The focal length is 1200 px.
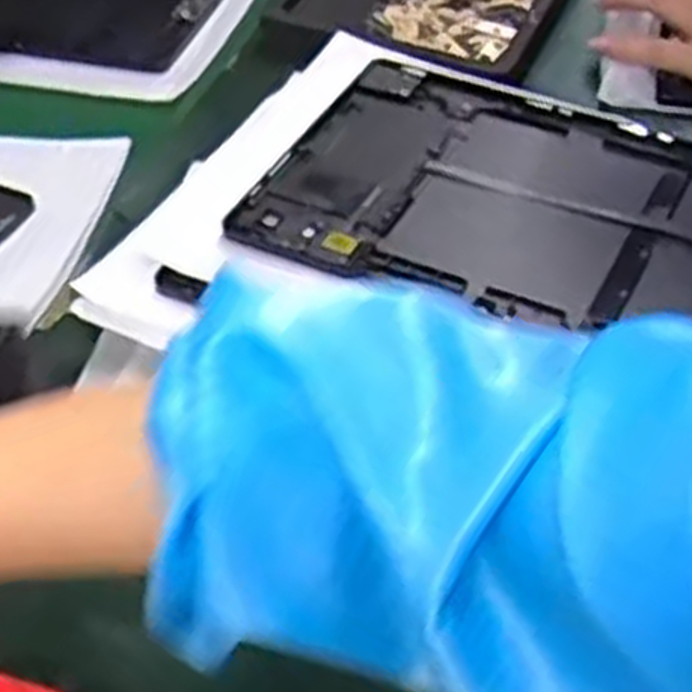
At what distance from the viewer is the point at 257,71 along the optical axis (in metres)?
0.688

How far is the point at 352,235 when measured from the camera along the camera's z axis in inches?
21.01

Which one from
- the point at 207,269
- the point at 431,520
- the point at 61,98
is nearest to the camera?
the point at 431,520

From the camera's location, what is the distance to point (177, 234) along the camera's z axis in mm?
538

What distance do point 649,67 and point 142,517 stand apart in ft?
1.453

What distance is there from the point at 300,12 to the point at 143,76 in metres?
0.098

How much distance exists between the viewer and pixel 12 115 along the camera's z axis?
70.2cm

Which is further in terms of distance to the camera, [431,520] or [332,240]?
[332,240]

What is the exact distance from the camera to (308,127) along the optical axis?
59.6 centimetres

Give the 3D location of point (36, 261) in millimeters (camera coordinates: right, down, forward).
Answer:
(-153, -42, 607)

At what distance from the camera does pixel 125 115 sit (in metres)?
0.677

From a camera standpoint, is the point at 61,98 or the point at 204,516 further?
the point at 61,98

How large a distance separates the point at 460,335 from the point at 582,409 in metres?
0.055

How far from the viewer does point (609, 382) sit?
0.292 meters

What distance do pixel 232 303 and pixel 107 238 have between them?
281 mm

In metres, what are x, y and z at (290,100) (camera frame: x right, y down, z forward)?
(-0.028, -0.127, 0.618)

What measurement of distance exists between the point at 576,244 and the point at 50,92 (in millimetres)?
338

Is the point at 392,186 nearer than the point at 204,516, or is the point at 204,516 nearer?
the point at 204,516

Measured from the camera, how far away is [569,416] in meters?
0.289

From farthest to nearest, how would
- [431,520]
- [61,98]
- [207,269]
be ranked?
[61,98] > [207,269] > [431,520]

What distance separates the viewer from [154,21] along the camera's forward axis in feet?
2.450

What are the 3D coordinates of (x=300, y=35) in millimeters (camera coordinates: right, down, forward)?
(-26, -180, 691)

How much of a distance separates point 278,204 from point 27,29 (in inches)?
11.03
